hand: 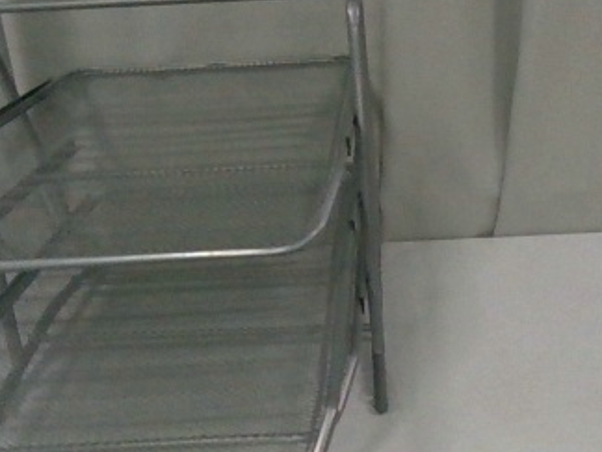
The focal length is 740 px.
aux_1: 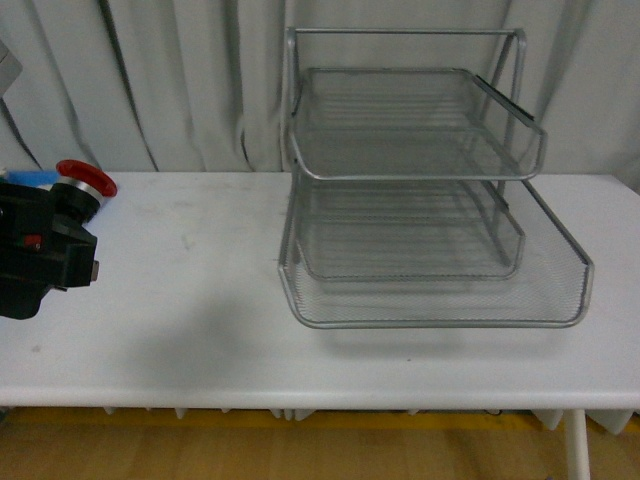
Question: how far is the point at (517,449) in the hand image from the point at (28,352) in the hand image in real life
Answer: 0.378 m

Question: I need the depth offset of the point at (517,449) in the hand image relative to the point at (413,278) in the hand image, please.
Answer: -0.219 m

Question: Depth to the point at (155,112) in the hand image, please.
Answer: 0.670 m

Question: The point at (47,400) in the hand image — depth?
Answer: 0.560 m

